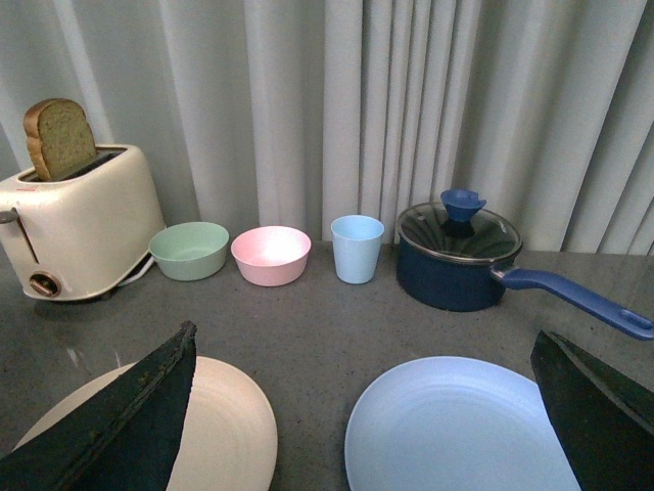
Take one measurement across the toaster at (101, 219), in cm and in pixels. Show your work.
True size ≈ 21.3 cm
Edge pixels: (6, 252), (158, 200)
Apparent size = √((158 − 6)² + (252 − 200)²) = 161 px
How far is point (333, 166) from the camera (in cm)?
62.7
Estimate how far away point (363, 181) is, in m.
0.640
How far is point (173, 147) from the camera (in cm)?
66.6
